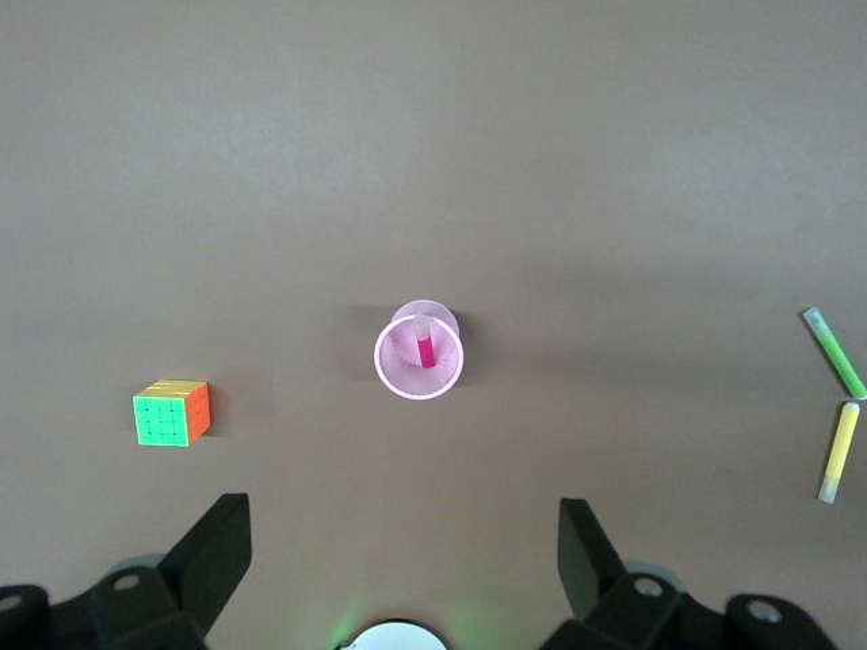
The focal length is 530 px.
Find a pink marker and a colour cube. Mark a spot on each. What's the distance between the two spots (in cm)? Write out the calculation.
Pink marker: at (423, 321), depth ≈ 52.7 cm
Colour cube: at (172, 409), depth ≈ 59.3 cm
Offset across the image ≈ 30.3 cm
Depth offset = 59.3 - 52.7 = 6.6 cm
Straight-line distance = √(offset across the image² + depth offset²) = √(30.3² + 6.6²) = 31.0 cm
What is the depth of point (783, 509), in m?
0.669
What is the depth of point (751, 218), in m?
0.587
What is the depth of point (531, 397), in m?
0.643
